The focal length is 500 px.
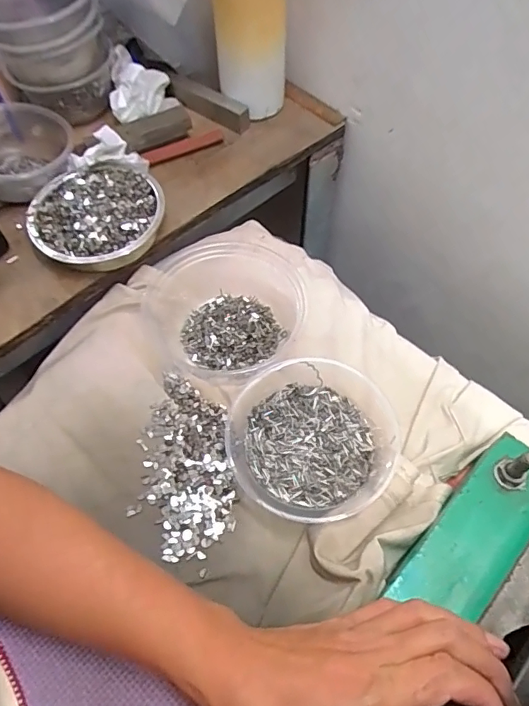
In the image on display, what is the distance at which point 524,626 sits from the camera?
0.284m

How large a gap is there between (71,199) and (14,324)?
138 millimetres

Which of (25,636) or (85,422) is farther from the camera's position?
(85,422)

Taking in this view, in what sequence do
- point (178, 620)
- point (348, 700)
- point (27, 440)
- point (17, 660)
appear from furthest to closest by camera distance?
point (27, 440) → point (17, 660) → point (178, 620) → point (348, 700)

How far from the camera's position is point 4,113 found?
0.557 meters

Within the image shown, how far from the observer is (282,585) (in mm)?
339

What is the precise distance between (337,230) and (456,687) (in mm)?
561

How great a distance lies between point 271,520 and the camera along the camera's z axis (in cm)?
36.9

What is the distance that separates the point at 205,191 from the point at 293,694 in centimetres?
44.6

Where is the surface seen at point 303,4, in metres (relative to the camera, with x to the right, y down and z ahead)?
(0.039, -0.340, 0.490)

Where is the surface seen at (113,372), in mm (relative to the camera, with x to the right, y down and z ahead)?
(-135, 18, 451)

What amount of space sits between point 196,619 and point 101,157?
1.400 feet

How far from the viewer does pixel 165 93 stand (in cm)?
58.0

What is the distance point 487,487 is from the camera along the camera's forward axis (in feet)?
1.112

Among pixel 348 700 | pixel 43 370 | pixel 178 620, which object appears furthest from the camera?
pixel 43 370

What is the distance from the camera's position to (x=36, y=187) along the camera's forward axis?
1.646ft

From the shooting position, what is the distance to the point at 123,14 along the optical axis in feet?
2.013

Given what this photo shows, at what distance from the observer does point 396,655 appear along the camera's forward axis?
0.242m

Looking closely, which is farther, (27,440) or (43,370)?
(43,370)

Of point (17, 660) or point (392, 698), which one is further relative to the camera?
point (17, 660)

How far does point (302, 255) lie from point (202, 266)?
0.128 m

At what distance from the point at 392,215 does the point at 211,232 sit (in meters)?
0.238

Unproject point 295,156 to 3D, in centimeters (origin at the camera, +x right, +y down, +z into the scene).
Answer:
(3.4, -21.3, 54.7)
